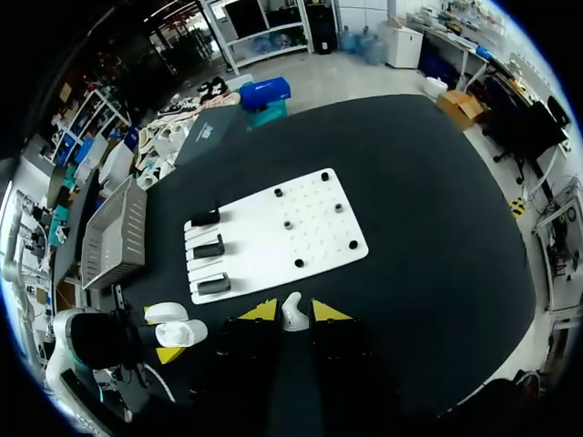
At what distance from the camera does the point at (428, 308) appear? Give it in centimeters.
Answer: 21.9 centimeters.
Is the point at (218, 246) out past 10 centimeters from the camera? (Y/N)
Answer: Y.
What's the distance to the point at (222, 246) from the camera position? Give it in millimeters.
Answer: 281 millimeters.
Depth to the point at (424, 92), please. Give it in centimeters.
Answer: 135.4 centimeters.
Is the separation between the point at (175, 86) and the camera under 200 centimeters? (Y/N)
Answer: N.
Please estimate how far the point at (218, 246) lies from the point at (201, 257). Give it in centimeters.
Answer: 3.8 centimeters.
